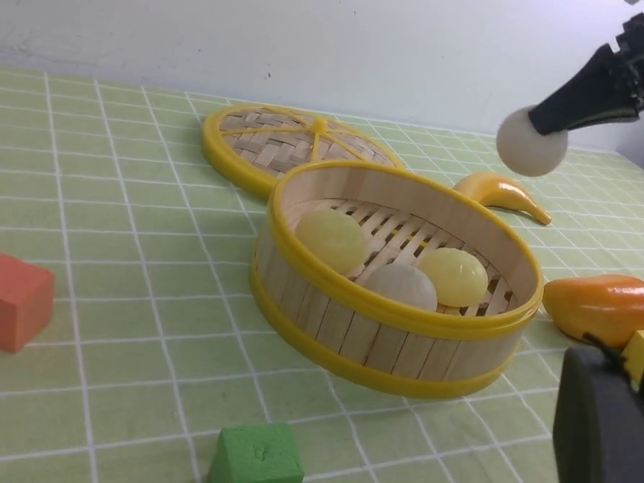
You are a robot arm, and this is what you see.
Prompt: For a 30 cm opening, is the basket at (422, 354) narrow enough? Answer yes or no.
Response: Yes

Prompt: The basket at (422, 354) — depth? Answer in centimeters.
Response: 42.0

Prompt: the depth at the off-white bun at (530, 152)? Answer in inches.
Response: 19.9

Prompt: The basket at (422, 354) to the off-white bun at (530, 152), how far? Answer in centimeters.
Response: 18.9

